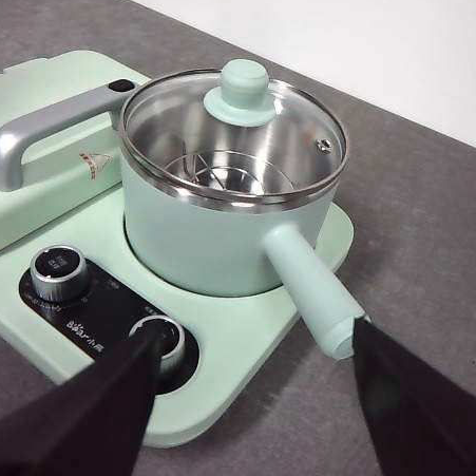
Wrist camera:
(1) Please say distance from gripper finger tip until the lid @ (186, 135).
Solution: 26.6 cm.
(2) Please say distance from gripper finger tip until the knob @ (59, 270).
Solution: 22.0 cm.
